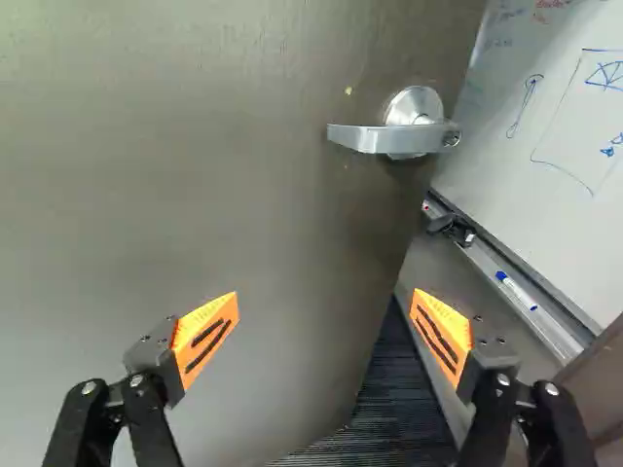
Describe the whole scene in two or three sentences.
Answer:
A plain grey-brown door with a silver lever handle fills most of the view. To its right is a whiteboard with drawings on it and a tray along its lower edge. Two gripper fingers with orange tips reach in from the bottom of the picture.
The marker @ x=516, y=290 — depth?
Answer:
21.4 inches.
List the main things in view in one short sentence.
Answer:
A door with a lever handle, a whiteboard with a marker on its tray, a dark ridged floor surface and two orange-tipped gripper fingers are in view.
So which is further, pixel x=360, y=219 or pixel x=535, y=389?
Answer:
Pixel x=360, y=219.
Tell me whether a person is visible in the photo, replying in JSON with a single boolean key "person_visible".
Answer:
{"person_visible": false}
From the camera's point of view, is the ledge @ x=540, y=326 more than 8 inches away?
Answer:
Yes.
Please estimate how far the ledge @ x=540, y=326 lies from the marker @ x=516, y=290.
Answer:
3.7 inches.
